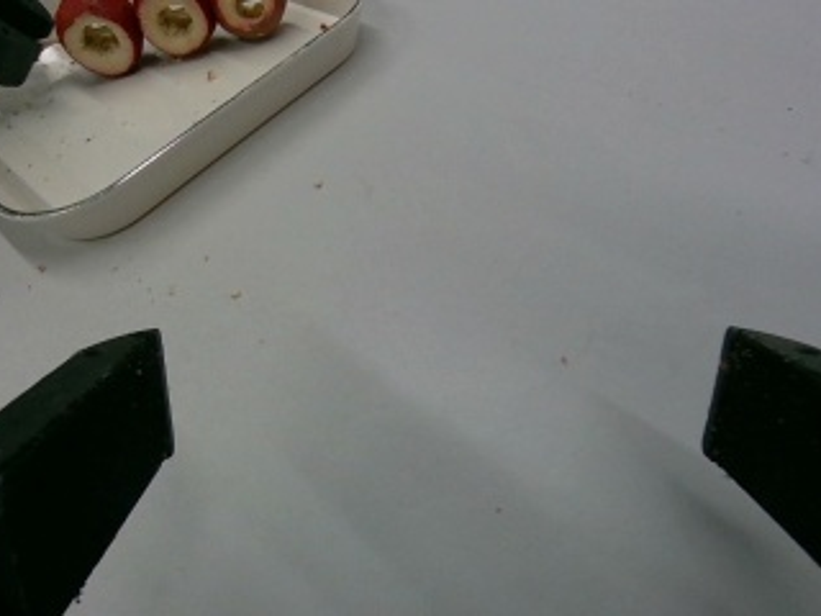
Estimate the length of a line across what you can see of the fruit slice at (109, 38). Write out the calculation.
True size ≈ 2.9 cm
Opposite edges: (60, 38), (142, 38)
Size in the image = 142 - 60 = 82 px
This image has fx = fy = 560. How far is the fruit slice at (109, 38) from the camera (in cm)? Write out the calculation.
Distance = focal length · true size / size in the image = 560 · 2.9 / 82 = 19.8 cm
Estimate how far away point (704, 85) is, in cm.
16.8
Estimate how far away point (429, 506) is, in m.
0.112
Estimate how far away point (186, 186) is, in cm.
18.4
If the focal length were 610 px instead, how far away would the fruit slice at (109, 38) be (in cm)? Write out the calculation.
Distance = focal length · true size / size in the image = 610 · 2.9 / 82 = 21.6 cm
